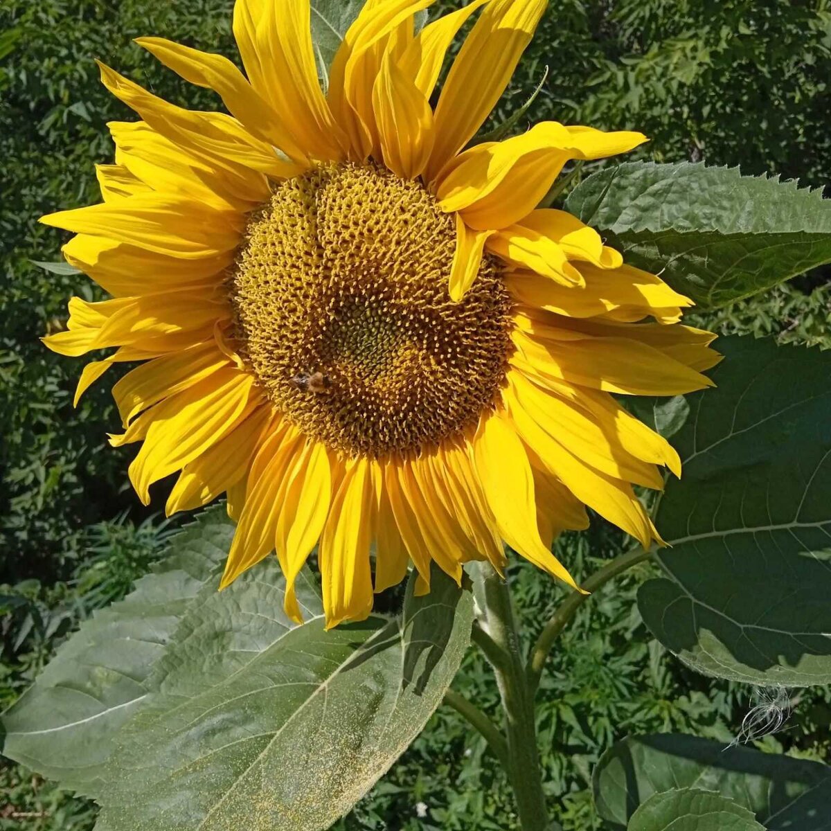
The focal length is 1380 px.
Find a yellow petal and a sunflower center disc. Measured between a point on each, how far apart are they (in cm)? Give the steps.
Yellow petal: at (520, 171), depth ≈ 50.4 cm
Sunflower center disc: at (365, 313), depth ≈ 58.7 cm
Difference across the image ≈ 7.5 cm
Depth difference = 58.7 − 50.4 = 8.3 cm
Total distance = √(difference across the image² + depth difference²) = √(7.5² + 8.3²) = 11.2 cm
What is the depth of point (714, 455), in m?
0.613
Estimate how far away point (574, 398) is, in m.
0.539
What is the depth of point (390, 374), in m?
0.594
